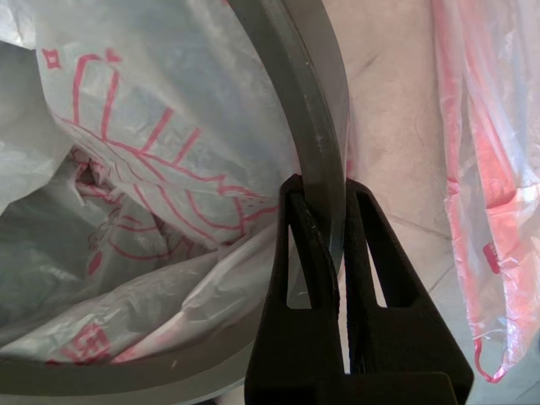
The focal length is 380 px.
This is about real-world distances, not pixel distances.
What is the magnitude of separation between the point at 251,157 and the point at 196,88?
1.17 inches

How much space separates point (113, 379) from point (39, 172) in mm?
105

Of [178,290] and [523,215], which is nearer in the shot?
[178,290]

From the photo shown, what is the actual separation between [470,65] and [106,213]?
0.884 feet

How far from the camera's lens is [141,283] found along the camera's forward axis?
0.189 m

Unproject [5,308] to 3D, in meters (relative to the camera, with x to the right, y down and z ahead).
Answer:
(-0.134, 0.054, 0.202)

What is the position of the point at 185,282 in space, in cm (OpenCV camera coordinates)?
(-3.9, 3.8, 18.3)

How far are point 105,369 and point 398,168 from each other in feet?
1.148

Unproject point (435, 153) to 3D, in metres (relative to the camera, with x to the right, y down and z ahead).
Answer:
(0.186, -0.055, 0.414)

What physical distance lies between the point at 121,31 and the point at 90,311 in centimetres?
12.8

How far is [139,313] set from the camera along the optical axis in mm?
184

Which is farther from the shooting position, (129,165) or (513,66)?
(513,66)

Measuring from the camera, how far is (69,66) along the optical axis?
0.457 ft

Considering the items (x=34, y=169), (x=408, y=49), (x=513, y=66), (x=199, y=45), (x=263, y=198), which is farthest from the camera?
(x=408, y=49)

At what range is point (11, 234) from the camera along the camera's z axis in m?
0.213

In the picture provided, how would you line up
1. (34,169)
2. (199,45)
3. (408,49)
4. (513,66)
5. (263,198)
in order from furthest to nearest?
1. (408,49)
2. (513,66)
3. (34,169)
4. (263,198)
5. (199,45)

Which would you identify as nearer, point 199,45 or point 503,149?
point 199,45

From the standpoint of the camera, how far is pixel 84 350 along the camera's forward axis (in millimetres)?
181

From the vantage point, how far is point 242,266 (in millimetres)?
161

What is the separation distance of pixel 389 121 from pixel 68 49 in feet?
1.053

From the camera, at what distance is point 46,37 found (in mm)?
134

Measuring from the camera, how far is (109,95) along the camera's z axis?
143mm

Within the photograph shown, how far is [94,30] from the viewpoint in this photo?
0.127m
